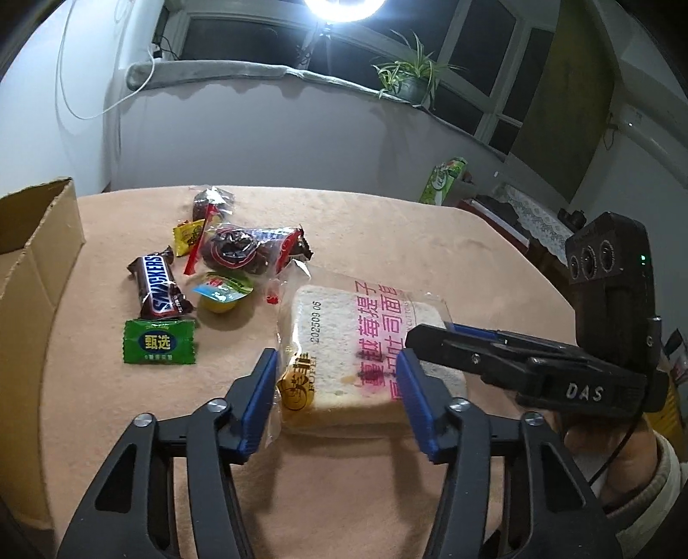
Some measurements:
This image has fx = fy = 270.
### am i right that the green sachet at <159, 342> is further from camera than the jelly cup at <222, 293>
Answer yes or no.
no

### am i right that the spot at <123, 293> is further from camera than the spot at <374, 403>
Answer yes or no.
yes

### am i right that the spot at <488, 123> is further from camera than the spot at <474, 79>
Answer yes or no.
yes

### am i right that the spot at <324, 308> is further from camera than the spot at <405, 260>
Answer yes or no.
no

